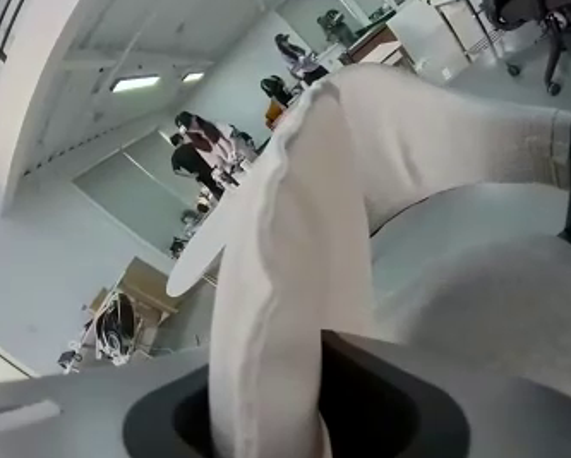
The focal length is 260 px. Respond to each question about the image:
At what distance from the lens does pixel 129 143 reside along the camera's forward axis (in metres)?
4.656

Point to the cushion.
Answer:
[295,234]

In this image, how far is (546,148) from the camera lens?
0.197 m

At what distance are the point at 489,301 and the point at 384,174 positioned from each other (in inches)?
10.13

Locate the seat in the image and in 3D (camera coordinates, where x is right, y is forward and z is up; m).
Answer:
(518,311), at (0.302, 0.260, -0.116)

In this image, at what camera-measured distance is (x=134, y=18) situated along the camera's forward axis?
2.202 m

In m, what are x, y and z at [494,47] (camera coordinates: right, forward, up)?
(1.563, 1.310, 1.352)

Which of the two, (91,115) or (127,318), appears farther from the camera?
(91,115)

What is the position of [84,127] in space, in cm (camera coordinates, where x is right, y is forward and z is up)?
(-312.3, 331.0, 147.7)

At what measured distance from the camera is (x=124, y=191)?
4.093 m

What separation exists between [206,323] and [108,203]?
292.1cm

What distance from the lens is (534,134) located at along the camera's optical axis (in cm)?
20.2

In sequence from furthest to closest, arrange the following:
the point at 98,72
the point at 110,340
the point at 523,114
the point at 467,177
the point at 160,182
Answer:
the point at 160,182 → the point at 98,72 → the point at 110,340 → the point at 467,177 → the point at 523,114

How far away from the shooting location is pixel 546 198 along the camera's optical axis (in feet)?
2.091

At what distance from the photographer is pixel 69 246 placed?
2.836m

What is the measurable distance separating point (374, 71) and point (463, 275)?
34.6 centimetres

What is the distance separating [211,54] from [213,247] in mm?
5906

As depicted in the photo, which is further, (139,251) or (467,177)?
(139,251)

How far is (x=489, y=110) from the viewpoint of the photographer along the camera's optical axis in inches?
9.46
